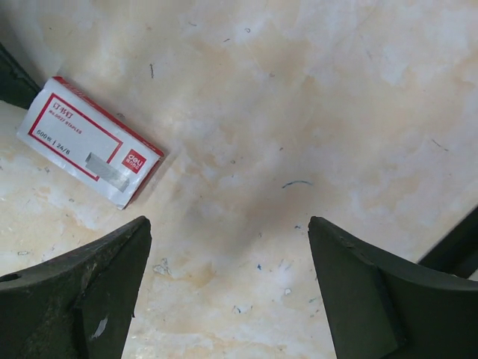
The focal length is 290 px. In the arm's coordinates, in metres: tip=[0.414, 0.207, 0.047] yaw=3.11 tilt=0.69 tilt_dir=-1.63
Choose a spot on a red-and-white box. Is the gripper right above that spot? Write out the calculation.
Red-and-white box: pixel (65, 126)
Spot straight below the gripper: (231, 206)
Error right in the picture ≈ -0.089 m
Error up in the picture ≈ 0.046 m
Picture right, in the arm's axes = (cos(yaw), sin(yaw)) = (cos(3.11), sin(3.11)) = (-1.000, 0.032)
Picture up, in the arm's axes = (-sin(yaw), cos(yaw)) = (-0.032, -1.000)
Move = error right × picture right + error up × picture up = -0.089 × (-1.000, 0.032) + 0.046 × (-0.032, -1.000) = (0.088, -0.049) m
Target = tip + move = (0.414, 0.207) + (0.088, -0.049) = (0.502, 0.158) m
Length of the move = √(0.088² + (-0.049)²) = 0.101 m
Lined up (within 0.02 m)? 0.101 ≥ 0.02, so no
